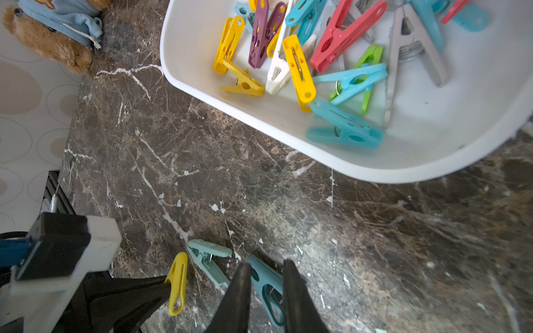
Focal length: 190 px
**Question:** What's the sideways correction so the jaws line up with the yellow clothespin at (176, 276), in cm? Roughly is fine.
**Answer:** Probably 10 centimetres to the left.

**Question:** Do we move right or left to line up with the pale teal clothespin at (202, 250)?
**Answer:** For the pale teal clothespin at (202, 250), it's left.

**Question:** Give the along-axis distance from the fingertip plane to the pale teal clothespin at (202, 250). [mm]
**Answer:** Roughly 80 millimetres.

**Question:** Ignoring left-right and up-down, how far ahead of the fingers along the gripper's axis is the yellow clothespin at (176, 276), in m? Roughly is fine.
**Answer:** 0.07 metres forward.

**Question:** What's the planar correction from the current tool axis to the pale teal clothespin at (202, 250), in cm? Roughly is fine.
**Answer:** Shift 7 centimetres to the left and 8 centimetres down.

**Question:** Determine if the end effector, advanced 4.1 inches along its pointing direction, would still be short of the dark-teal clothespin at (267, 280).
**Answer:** no

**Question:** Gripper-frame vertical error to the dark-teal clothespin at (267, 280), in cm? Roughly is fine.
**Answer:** In the gripper's own frame, the vertical correction needed to align with the dark-teal clothespin at (267, 280) is 7 centimetres down.

